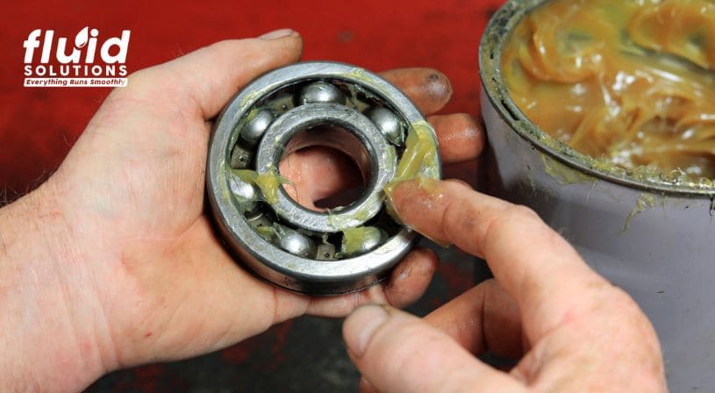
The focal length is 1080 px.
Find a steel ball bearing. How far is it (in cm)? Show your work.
Position in the image: (294, 129)
Edges: (285, 287), (345, 64)
Apparent size = sqrt((345 - 285)**2 + (287 - 64)**2) = 231 px
True size ~ 8.0 cm
Distance from the camera = focal length * true size / apparent size = 1080 * 8.0 / 231 = 37.4 cm
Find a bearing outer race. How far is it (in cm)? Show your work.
Position in the image: (257, 245)
Edges: (289, 66), (310, 292)
Apparent size = sqrt((310 - 289)**2 + (292 - 66)**2) = 227 px
True size ~ 7.7 cm
Distance from the camera = focal length * true size / apparent size = 1080 * 7.7 / 227 = 36.6 cm
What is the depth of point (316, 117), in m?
0.379
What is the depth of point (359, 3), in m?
0.508
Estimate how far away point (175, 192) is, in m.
0.368
